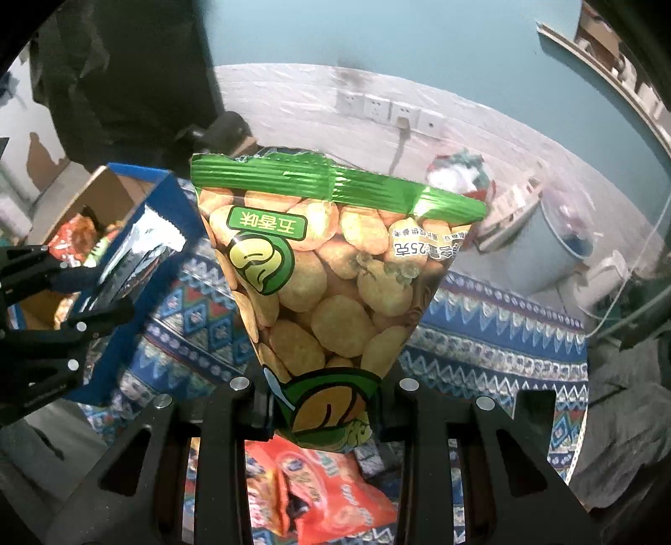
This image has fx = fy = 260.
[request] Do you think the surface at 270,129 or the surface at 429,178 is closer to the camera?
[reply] The surface at 429,178.
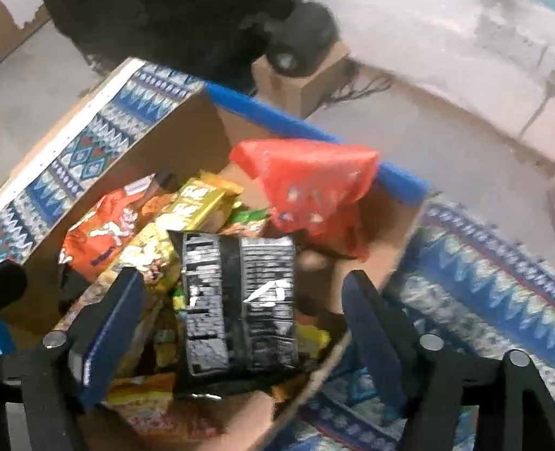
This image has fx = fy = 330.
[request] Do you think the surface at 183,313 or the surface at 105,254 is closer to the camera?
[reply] The surface at 183,313.
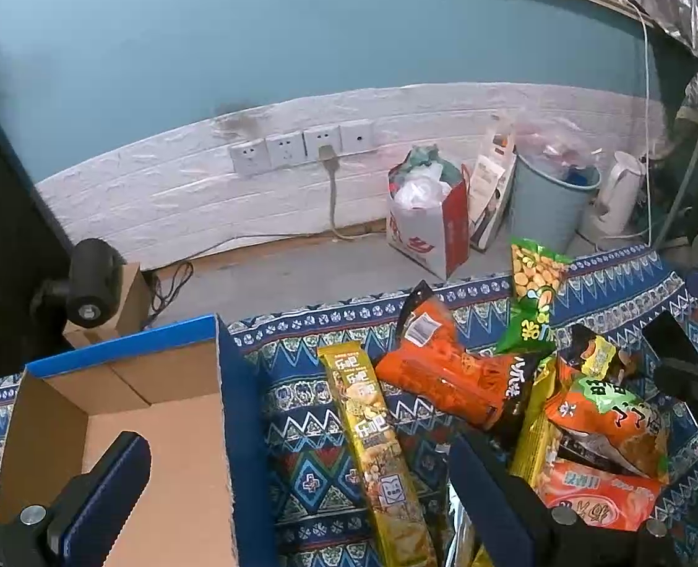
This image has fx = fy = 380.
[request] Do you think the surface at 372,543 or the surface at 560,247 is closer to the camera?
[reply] The surface at 372,543.
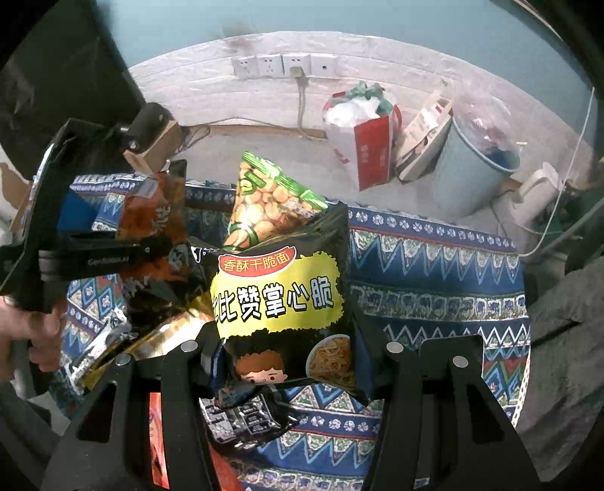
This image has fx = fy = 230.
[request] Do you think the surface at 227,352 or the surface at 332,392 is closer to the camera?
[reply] The surface at 227,352.
